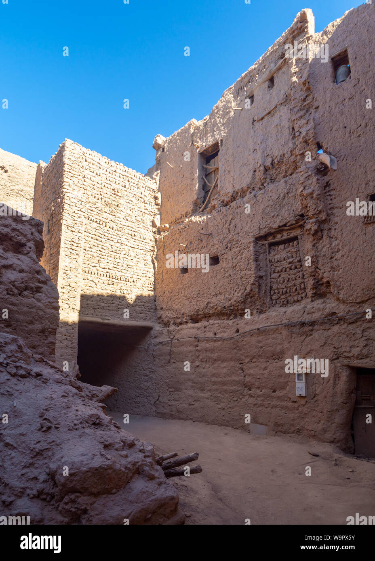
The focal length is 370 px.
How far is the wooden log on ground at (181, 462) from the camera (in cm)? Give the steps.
Edge pixels: (161, 467), (198, 454)
Real span ≈ 41.4 cm
Span in the image = √((198 − 161)² + (467 − 454)²) = 39 px
Depth = focal length × real span / span in the image = 370 × 41.4 / 39 = 392.8 cm
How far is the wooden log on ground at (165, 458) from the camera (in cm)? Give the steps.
Edge pixels: (156, 464), (176, 452)
Real span ≈ 24.4 cm
Span in the image = √((176 − 156)² + (464 − 452)²) = 23 px
Depth = focal length × real span / span in the image = 370 × 24.4 / 23 = 392.5 cm
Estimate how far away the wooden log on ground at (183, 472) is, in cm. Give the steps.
Edge pixels: (164, 474), (202, 469)
Real span ≈ 40.2 cm
Span in the image = √((202 − 164)² + (474 − 469)²) = 38 px
Depth = focal length × real span / span in the image = 370 × 40.2 / 38 = 391.4 cm
